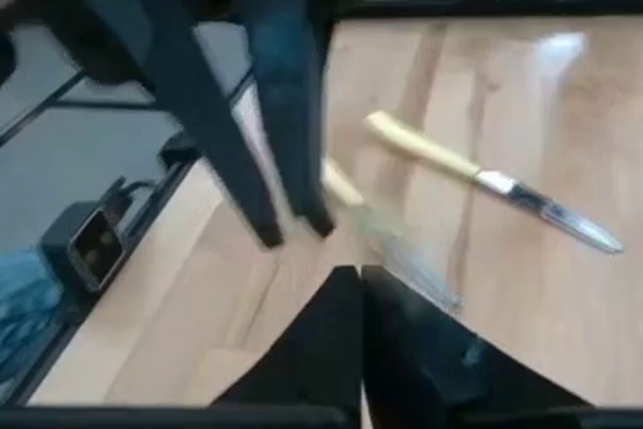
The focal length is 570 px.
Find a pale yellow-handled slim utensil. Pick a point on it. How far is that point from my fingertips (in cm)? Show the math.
Where the fingertips would meet: pixel (355, 285), depth ≈ 10.9 cm
Pale yellow-handled slim utensil: pixel (390, 130), depth ≈ 47.1 cm
Ahead = object depth - fingertip depth = 47.1 - 10.9 = 36.2 cm
Right of the fingertips ≈ 6.4 cm
Down from the fingertips ≈ -6.6 cm
Total distance = √(ahead² + right² + down²) = √(36.2² + 6.4² + (-6.6)²) = 37.3 cm
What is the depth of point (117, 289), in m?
0.380
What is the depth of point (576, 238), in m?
0.356
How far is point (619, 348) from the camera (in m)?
0.293
